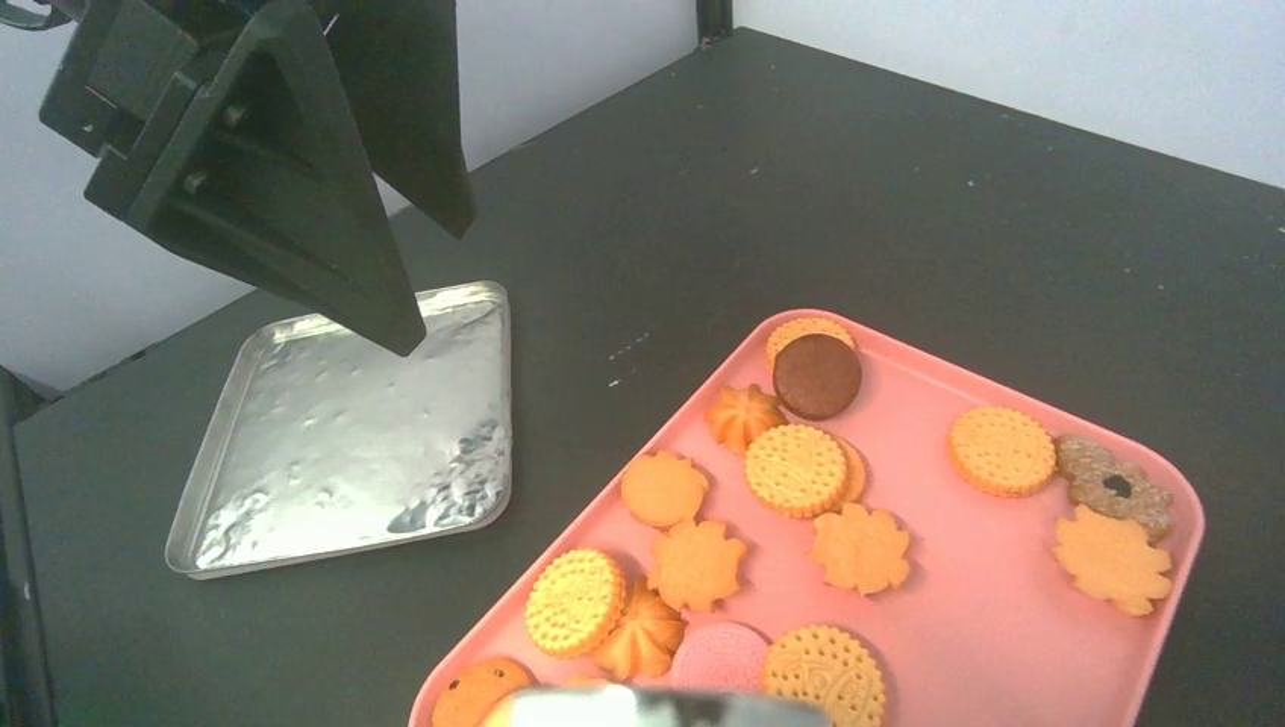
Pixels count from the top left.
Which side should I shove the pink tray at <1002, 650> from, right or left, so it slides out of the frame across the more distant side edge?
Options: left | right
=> right
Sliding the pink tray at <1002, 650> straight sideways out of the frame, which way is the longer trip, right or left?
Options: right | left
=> left
